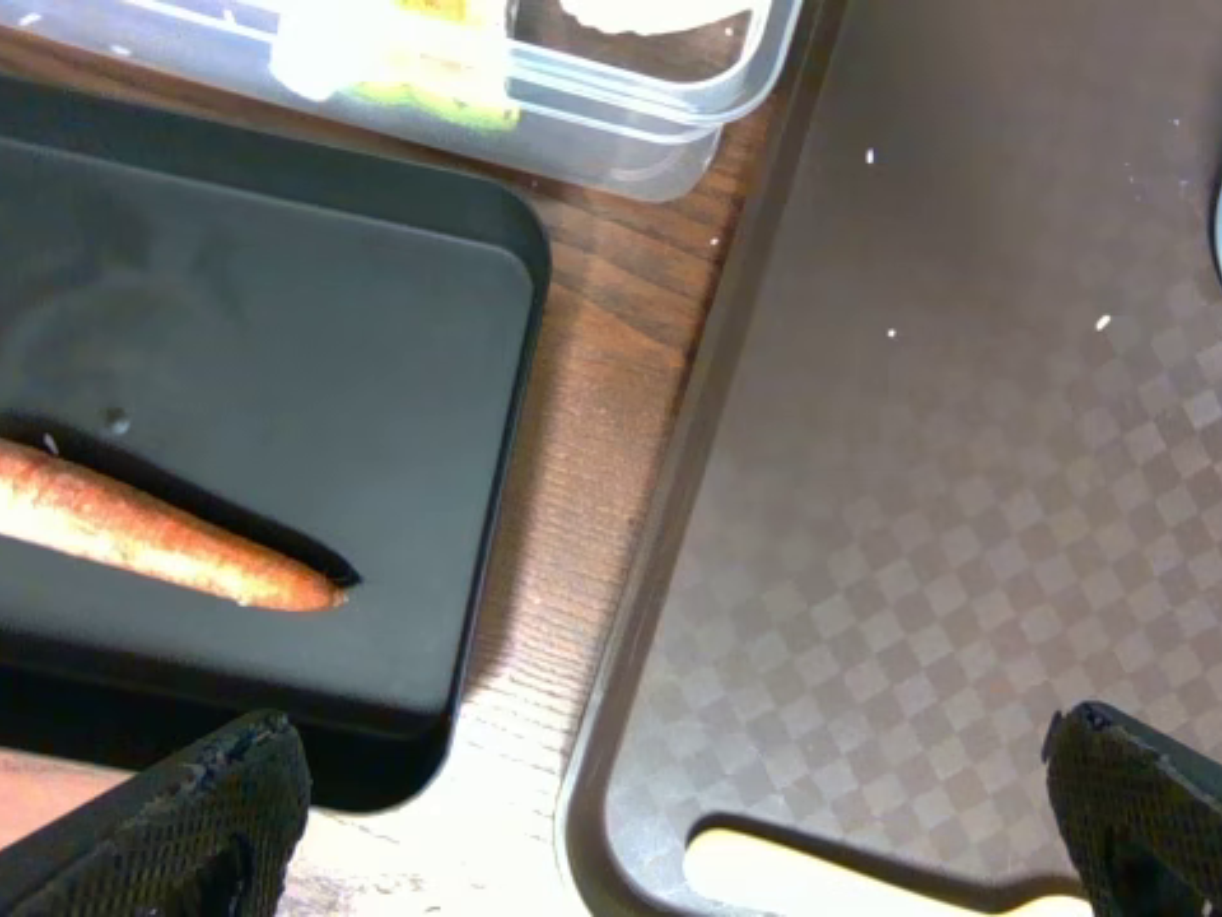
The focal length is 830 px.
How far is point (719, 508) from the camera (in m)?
0.281
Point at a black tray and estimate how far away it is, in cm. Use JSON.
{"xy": [266, 291], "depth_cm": 27.6}
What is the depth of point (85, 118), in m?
0.265
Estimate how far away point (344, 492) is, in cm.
27.5
